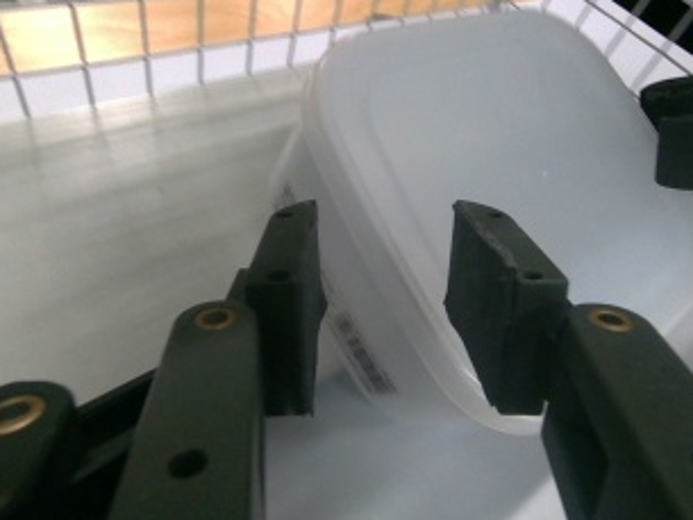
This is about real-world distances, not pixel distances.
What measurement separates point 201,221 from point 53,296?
0.055 meters

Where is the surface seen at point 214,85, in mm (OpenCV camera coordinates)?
(-64, -85, 238)

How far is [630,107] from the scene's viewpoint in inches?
7.10

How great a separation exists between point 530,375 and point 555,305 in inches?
0.54

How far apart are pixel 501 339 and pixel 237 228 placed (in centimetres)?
12.9

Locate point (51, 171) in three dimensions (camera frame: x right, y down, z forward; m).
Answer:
(-0.111, -0.033, 0.186)

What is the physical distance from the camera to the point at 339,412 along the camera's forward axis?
0.172 m

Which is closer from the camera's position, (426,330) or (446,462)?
(426,330)

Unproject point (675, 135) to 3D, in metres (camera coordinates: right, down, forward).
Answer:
(0.103, -0.039, 0.151)

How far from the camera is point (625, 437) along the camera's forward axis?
55mm

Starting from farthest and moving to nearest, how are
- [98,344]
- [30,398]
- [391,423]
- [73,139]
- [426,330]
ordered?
[73,139] → [391,423] → [98,344] → [426,330] → [30,398]

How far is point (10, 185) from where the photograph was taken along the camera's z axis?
0.179 m

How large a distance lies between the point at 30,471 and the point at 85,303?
4.61 inches

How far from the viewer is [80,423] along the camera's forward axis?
0.214ft

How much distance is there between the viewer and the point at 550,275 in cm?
7.9

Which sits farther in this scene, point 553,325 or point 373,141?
point 373,141

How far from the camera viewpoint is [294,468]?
158 mm

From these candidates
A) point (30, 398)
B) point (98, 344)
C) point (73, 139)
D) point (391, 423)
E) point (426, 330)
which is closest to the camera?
point (30, 398)

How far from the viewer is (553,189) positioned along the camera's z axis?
0.518ft

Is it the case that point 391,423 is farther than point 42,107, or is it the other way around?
point 42,107

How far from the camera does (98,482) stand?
63 mm

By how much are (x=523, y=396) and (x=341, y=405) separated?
0.320 feet
